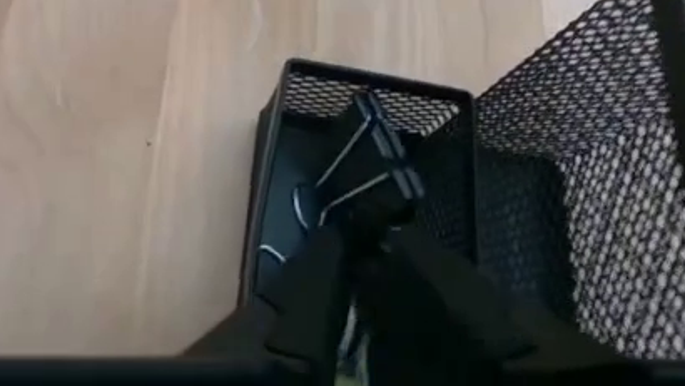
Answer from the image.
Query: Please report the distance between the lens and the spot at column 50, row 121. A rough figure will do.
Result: I'd estimate 15 centimeters.
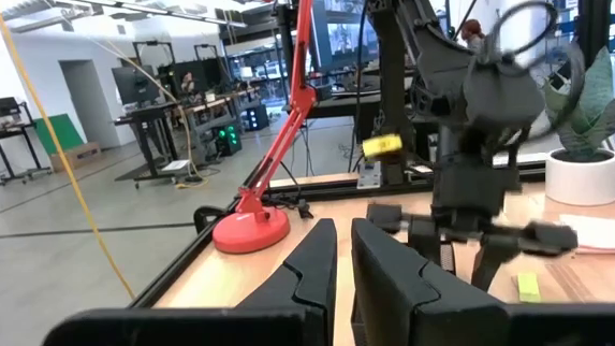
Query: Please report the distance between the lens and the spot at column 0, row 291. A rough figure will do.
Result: I'd estimate 238 centimeters.
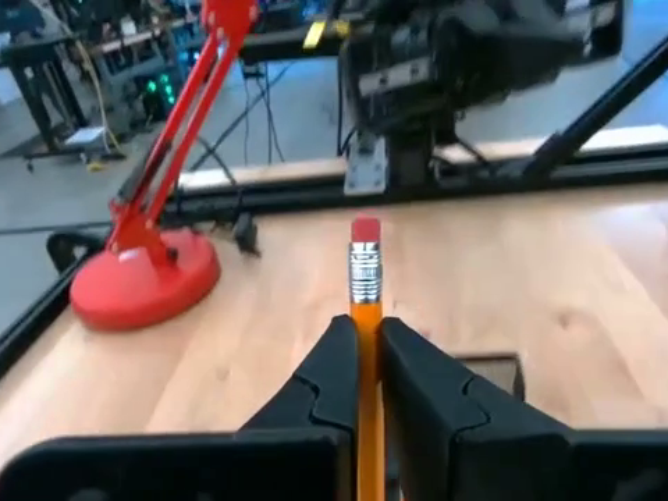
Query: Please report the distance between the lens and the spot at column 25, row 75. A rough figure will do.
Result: I'd estimate 342 centimeters.
